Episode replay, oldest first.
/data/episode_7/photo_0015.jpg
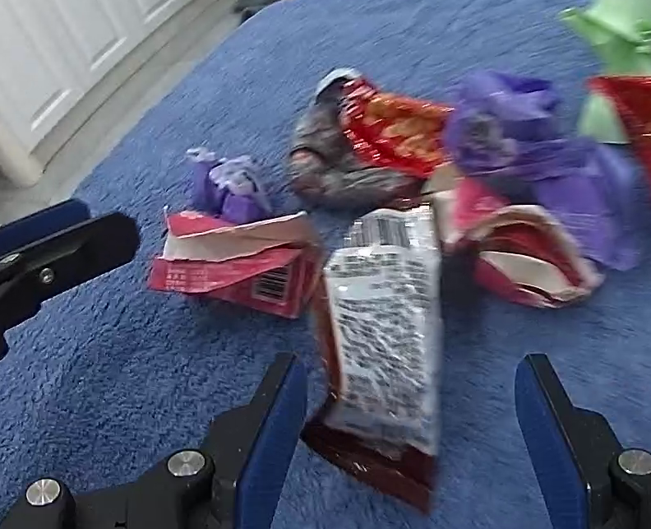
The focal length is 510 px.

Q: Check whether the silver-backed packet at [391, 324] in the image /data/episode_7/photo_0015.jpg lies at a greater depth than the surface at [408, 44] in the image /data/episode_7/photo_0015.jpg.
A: nope
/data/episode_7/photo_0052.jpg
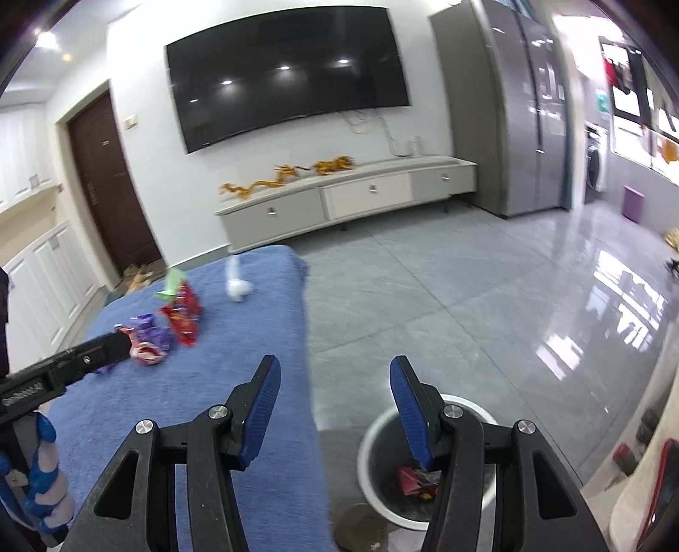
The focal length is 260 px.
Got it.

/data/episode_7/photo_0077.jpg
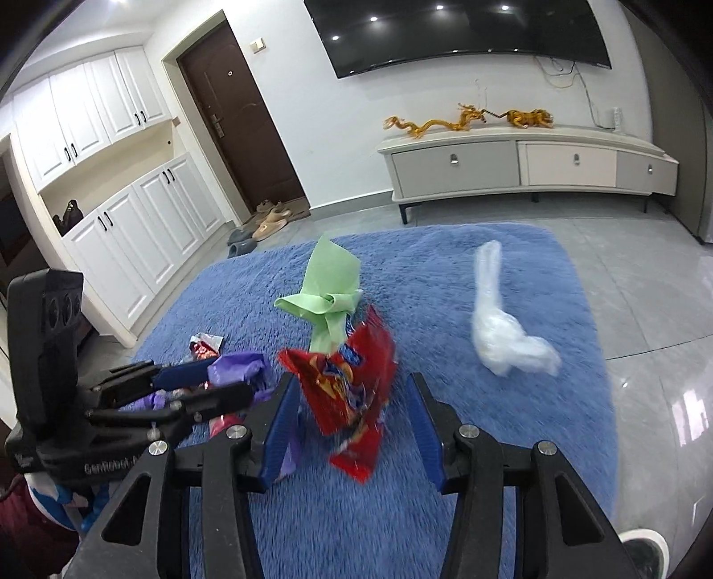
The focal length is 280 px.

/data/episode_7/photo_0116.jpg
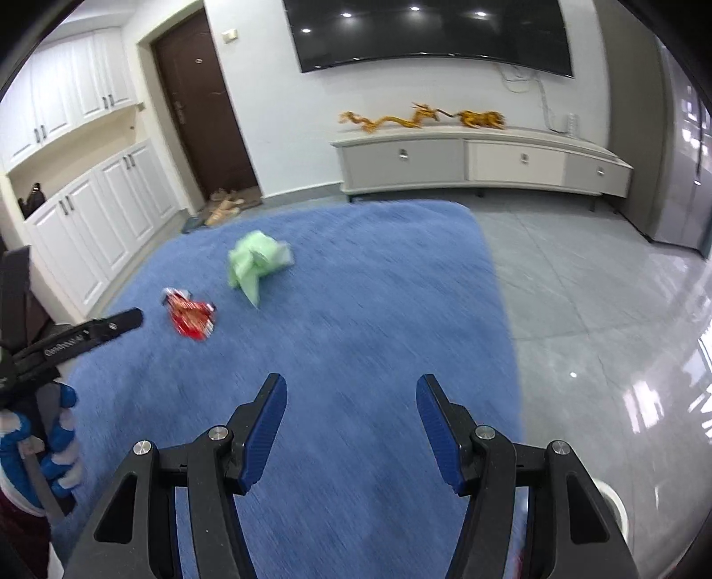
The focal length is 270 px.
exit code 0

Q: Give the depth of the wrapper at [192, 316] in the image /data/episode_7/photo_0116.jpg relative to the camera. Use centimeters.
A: 25.6 cm
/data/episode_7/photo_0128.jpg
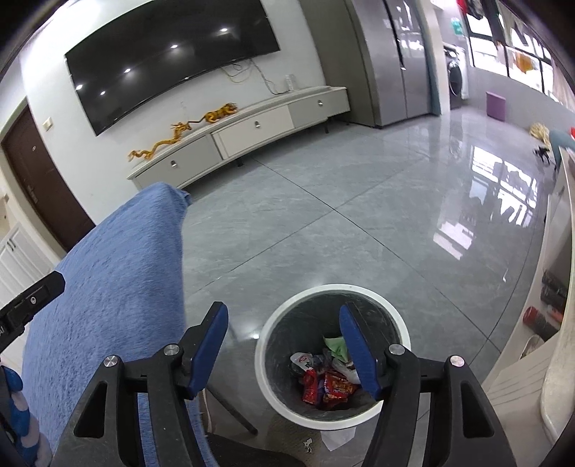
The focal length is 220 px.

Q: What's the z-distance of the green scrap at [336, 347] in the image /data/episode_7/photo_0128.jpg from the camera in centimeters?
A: 43.6 cm
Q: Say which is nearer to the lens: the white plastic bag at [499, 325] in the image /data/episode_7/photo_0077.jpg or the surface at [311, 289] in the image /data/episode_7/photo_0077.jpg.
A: the white plastic bag at [499, 325] in the image /data/episode_7/photo_0077.jpg
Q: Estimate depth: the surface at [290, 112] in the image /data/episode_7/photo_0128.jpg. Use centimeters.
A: 142.3 cm
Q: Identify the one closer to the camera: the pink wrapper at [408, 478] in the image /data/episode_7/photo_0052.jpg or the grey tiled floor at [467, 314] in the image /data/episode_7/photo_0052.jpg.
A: the pink wrapper
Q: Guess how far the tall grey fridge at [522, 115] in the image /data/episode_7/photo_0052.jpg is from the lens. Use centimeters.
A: 108.3 cm
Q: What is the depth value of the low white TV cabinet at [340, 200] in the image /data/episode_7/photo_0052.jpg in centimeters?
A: 152.3 cm
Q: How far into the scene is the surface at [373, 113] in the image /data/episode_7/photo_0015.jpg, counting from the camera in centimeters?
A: 23.5 cm
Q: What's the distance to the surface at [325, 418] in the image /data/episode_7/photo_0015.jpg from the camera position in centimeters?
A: 13.7 cm
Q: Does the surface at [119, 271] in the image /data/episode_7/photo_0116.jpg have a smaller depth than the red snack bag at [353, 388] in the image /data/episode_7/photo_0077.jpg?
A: nope
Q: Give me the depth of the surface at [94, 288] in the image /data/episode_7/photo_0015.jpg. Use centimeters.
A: 28.0 cm
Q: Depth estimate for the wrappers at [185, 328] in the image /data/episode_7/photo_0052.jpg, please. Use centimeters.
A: 34.9 cm
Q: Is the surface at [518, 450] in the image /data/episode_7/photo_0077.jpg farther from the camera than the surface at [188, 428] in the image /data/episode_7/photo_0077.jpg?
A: nope
